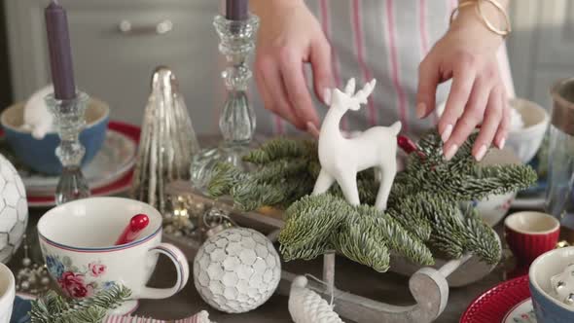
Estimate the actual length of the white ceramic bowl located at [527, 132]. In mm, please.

131

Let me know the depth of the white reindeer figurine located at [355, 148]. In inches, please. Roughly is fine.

49

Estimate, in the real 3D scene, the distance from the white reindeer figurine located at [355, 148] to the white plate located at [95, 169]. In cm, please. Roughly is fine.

45

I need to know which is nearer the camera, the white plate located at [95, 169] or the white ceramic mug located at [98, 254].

white ceramic mug

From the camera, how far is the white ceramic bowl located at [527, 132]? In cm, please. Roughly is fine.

146

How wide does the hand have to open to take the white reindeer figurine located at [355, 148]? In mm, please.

79

